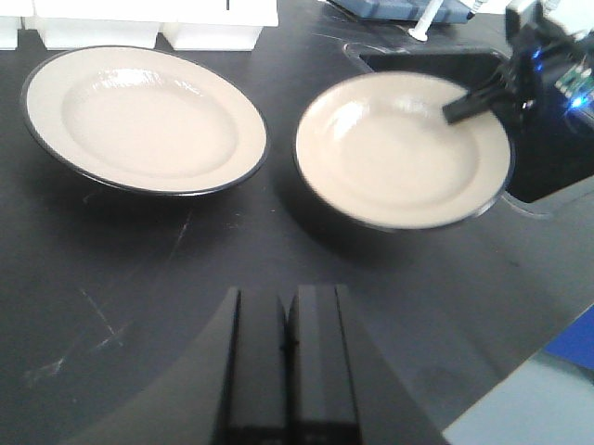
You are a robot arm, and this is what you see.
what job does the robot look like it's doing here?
moving plates
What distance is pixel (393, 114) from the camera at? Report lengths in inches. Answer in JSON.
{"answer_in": 20.3}
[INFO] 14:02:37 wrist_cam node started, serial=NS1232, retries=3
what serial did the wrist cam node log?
NS1232
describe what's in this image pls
Two cream plates with dark rims are over a dark countertop, one of them gripped by a dark gripper on the right, with another dark gripper at the bottom edge.
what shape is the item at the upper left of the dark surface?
It's round and looks like an oval from this angle.
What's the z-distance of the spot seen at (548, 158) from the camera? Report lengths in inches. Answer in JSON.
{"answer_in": 39.5}
